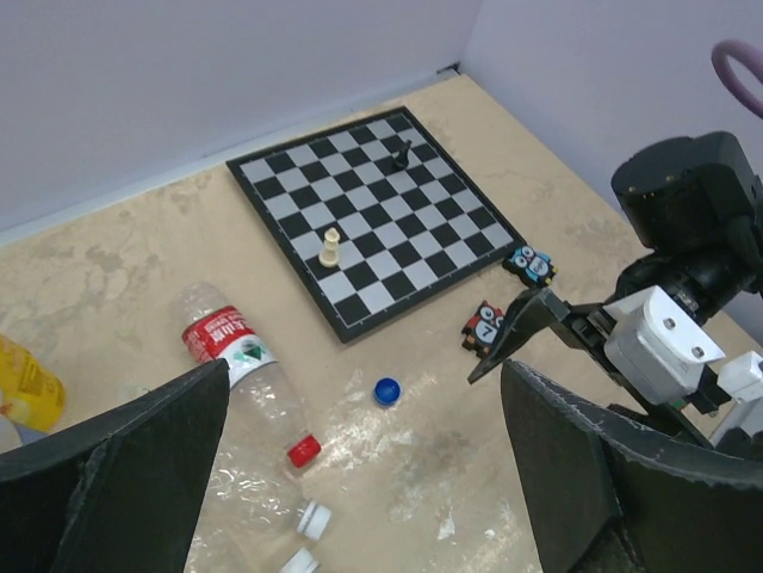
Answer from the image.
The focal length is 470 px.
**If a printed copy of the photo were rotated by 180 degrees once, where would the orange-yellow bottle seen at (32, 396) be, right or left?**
right

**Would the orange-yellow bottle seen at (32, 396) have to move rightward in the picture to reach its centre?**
yes

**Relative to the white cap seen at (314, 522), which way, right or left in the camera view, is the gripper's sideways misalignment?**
right

